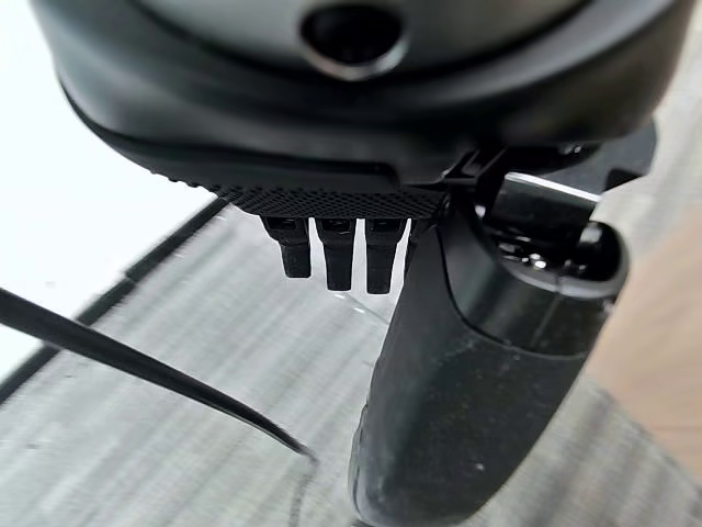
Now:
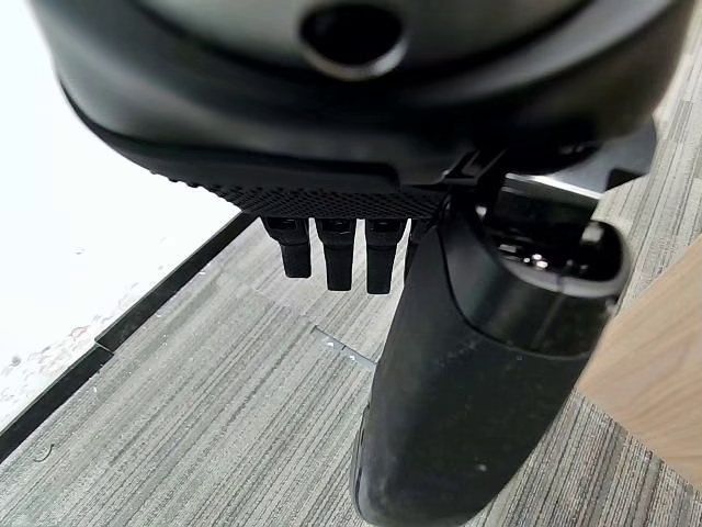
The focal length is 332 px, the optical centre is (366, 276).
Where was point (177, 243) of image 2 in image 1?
hidden
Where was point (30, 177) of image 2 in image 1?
[60, 109]
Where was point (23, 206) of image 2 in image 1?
[54, 139]
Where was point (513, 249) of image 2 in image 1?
on the gripper
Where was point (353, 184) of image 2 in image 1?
on the gripper
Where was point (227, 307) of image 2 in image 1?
[243, 253]
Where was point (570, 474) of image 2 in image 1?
hidden
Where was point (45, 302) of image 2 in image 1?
[75, 233]
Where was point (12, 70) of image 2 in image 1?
out of view
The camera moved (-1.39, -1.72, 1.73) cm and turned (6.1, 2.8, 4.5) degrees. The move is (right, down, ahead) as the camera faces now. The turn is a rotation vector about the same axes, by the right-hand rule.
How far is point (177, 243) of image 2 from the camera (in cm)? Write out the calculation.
Match in image 1: hidden, so can't triangulate
Depth by eye ≈ 75.3 cm
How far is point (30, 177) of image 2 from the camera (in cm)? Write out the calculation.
Match in image 1: (60, 109)
Lens distortion: small
With the camera's turn undone = (60, 109) rotated by (-6.1, -2.8, -4.5) degrees = (32, 169)
Parallax in y = 169 - 177 = -8 px, too small to triangulate
Depth by eye ≈ 50.1 cm
